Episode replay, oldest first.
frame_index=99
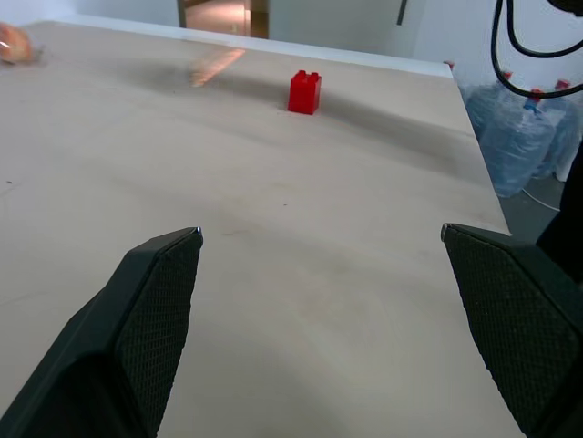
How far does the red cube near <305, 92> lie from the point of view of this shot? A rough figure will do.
42 centimetres
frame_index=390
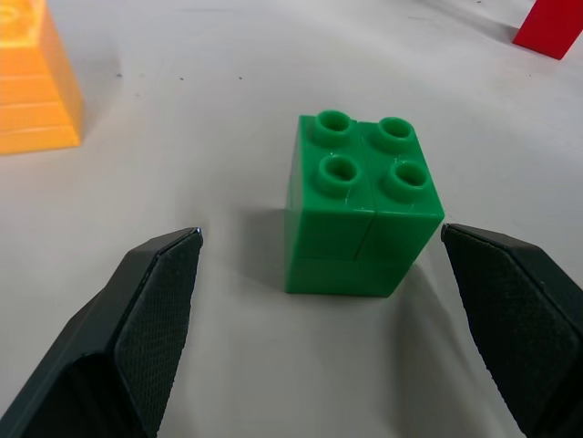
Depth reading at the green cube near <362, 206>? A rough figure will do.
8 centimetres
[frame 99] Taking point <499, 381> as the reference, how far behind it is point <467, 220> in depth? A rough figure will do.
22 centimetres
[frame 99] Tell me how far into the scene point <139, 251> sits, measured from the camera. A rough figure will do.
8 centimetres
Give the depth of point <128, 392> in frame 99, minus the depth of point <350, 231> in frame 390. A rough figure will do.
-2 centimetres
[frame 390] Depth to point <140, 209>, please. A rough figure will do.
12 centimetres
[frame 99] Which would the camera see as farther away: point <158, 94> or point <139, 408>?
Point <158, 94>
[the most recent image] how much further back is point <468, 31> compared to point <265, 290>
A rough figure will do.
14 centimetres
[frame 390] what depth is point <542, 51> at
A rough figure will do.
23 centimetres
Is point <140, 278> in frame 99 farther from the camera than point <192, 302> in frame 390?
No
